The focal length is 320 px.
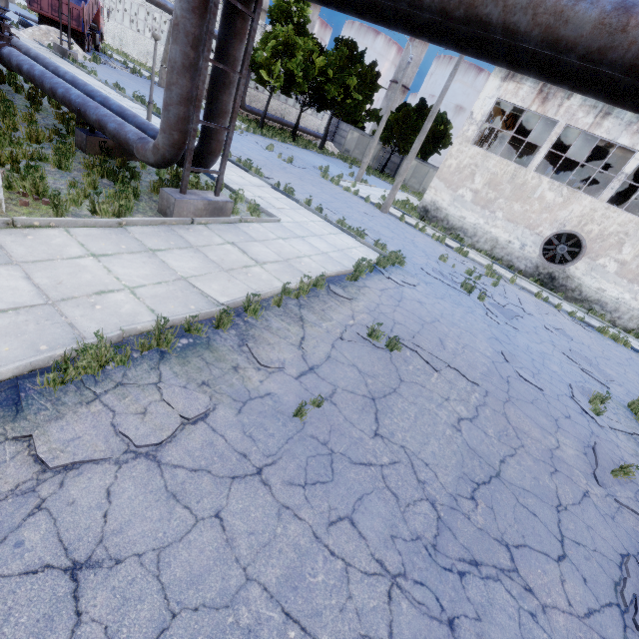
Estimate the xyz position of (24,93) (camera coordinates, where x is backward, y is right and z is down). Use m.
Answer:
(-11.02, -10.17, -7.80)

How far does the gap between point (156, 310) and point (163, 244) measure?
227 centimetres

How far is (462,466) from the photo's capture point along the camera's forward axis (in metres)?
4.73

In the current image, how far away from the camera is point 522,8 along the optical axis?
348cm

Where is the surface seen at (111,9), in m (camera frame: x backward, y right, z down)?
(-40.22, -26.21, -39.02)

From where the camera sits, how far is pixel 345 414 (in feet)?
15.3

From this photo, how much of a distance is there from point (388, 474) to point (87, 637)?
3.13 meters

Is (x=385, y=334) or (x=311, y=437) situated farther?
(x=385, y=334)

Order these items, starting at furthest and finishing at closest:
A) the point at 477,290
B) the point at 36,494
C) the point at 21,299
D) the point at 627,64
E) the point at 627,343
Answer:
the point at 627,343 > the point at 477,290 > the point at 21,299 > the point at 627,64 > the point at 36,494

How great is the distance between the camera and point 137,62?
3488 centimetres

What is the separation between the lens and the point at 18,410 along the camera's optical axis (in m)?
3.03

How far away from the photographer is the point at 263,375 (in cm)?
464

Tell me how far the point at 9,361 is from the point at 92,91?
10324 mm

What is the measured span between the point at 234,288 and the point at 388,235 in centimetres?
1104

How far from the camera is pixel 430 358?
694 cm

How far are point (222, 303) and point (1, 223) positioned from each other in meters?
3.52

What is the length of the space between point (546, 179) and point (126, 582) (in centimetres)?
2425

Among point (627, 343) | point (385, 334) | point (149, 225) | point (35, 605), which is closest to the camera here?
point (35, 605)

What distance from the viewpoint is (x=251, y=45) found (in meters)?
6.70

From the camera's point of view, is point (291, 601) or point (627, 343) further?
point (627, 343)

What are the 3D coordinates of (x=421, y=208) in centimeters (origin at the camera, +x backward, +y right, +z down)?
(-2275, 729, -793)

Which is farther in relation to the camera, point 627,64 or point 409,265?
point 409,265

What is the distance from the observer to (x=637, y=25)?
10.1 ft
